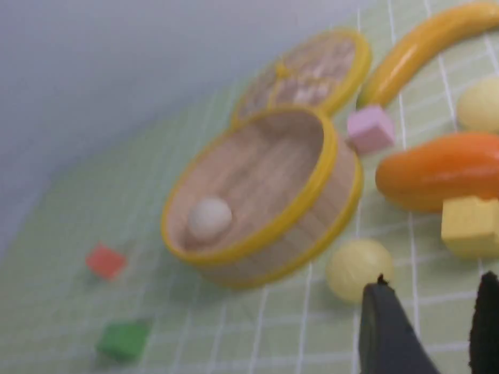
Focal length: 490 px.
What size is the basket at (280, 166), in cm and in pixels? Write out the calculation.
Real size ≈ 19.4 cm
Edges: (183, 261), (340, 140)
Apparent size = √((340 − 183)² + (261 − 140)²) = 198 px
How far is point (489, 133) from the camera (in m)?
0.37
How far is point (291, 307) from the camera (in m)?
0.45
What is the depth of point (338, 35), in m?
0.68
